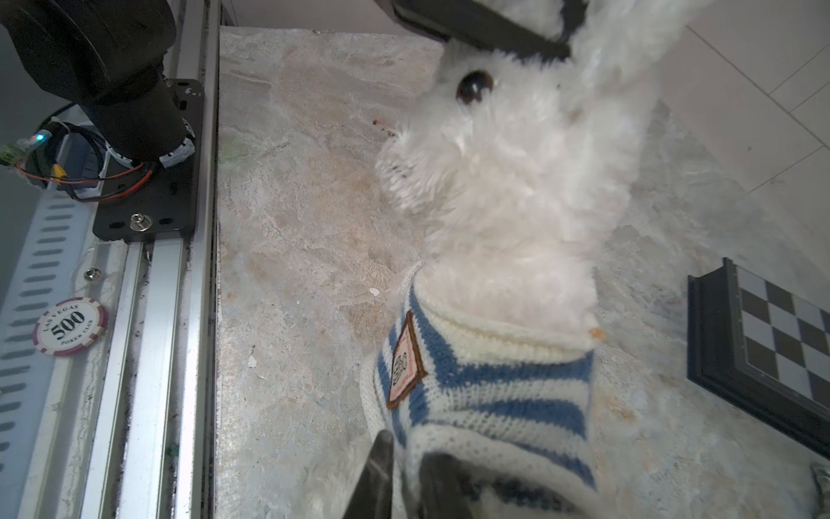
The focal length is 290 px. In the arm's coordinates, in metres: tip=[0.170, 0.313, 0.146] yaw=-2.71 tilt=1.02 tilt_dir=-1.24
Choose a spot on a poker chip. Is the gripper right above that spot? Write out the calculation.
Poker chip: at (70, 327)
Where the gripper would land: (396, 446)
Error right in the picture ≈ -0.215 m
Error up in the picture ≈ 0.077 m
Picture right, in the arm's axes = (cos(yaw), sin(yaw)) = (cos(-2.71), sin(-2.71)) = (-0.908, -0.418)
Picture up, in the arm's axes = (-sin(yaw), cos(yaw)) = (0.418, -0.908)
Move = error right × picture right + error up × picture up = -0.215 × (-0.908, -0.418) + 0.077 × (0.418, -0.908) = (0.227, 0.020) m
Goal = tip + move = (0.170, 0.313) + (0.227, 0.020) = (0.397, 0.333) m
Distance to move = √(0.227² + 0.020²) = 0.228 m
Lined up (within 0.02 m)? 0.228 ≥ 0.02, so no
